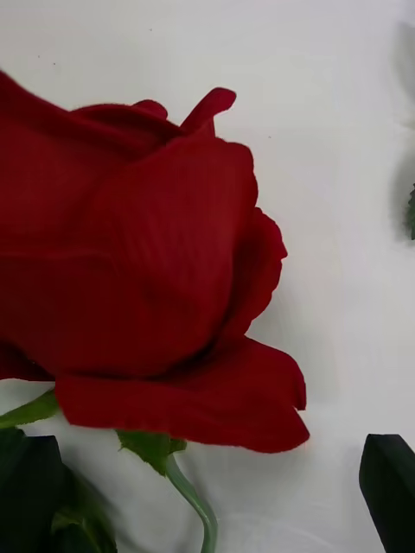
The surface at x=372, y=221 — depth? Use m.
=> Somewhere near 0.129m.
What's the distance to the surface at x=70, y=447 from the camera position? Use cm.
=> 11.3cm from the camera.
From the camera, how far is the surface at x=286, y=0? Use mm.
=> Roughly 130mm.
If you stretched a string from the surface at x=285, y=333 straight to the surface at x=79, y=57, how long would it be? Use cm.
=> It comes to 12.4cm.
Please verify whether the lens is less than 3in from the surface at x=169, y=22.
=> no
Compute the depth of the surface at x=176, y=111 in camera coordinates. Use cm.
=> 12.3cm.
